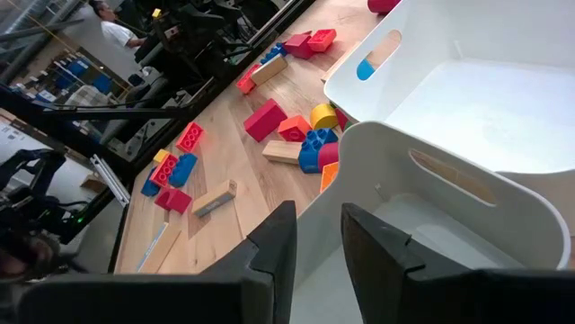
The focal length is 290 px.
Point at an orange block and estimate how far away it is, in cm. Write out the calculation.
Position in the image: (294, 129)
Endpoints: (283, 138), (304, 120)
Size in the image = sqrt((304 - 283)^2 + (138 - 120)^2) = 28 px
True size: about 3.6 cm
Depth = focal length * true size / size in the image = 290 * 3.6 / 28 = 37.3 cm
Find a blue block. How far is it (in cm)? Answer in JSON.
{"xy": [186, 162], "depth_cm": 53.3}
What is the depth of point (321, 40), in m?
0.47
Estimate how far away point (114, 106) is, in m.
0.76
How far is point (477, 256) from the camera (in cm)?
17.6
